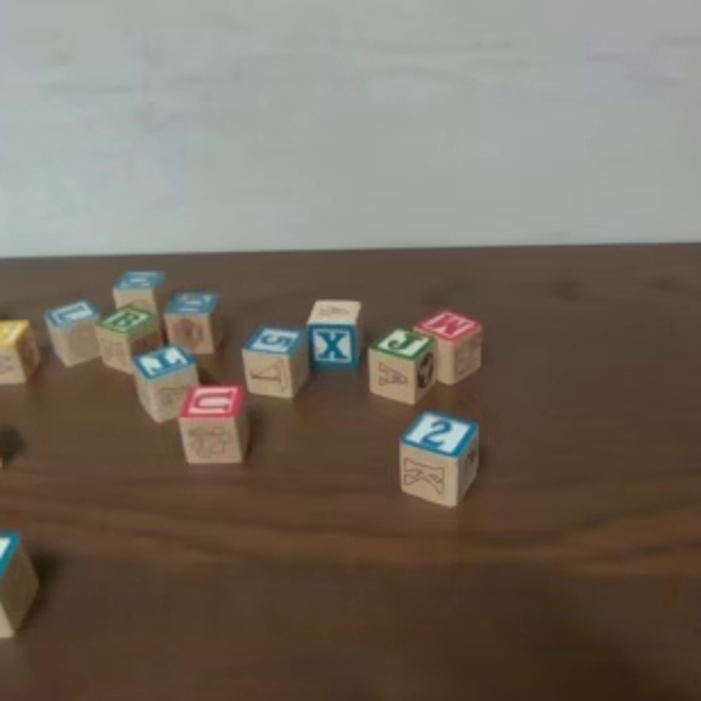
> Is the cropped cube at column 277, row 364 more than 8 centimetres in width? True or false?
false
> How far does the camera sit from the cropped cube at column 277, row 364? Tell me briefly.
The cropped cube at column 277, row 364 lies at roughly 42.6 centimetres from the camera.
